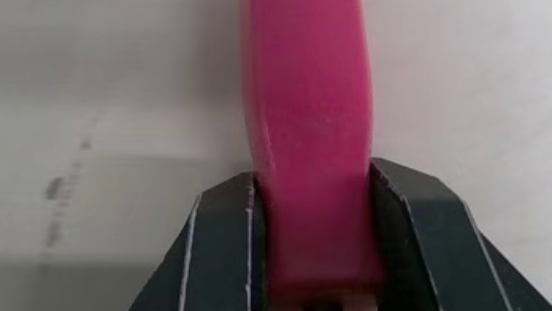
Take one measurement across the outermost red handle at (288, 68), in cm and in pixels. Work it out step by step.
Real size: about 1.9 cm
Opposite edges: (244, 72), (367, 63)
Size in pixels = sqrt((367 - 244)^2 + (72 - 63)^2) = 123 px
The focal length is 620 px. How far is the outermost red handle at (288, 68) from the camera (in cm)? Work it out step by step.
Depth = focal length * real size / size in pixels = 620 * 1.9 / 123 = 9.6 cm
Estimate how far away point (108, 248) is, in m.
0.101
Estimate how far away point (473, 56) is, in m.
0.120
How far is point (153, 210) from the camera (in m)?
0.104
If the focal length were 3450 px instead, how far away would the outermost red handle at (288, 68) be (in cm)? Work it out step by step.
Depth = focal length * real size / size in pixels = 3450 * 1.9 / 123 = 53.3 cm
